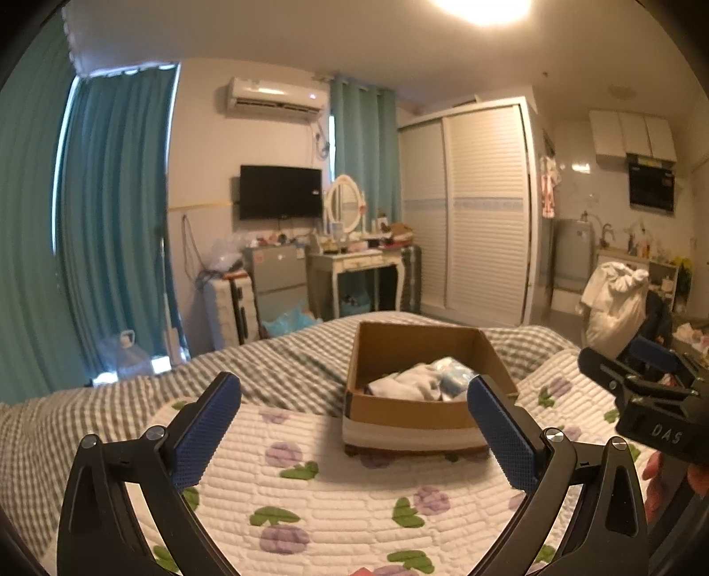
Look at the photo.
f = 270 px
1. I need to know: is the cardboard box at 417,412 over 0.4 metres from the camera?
no
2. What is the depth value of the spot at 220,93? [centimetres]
154.3 centimetres
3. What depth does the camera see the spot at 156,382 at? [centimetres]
39.8 centimetres
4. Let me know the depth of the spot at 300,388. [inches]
17.4 inches
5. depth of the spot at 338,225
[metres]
2.347 metres
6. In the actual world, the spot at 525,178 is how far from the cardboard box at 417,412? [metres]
2.203 metres
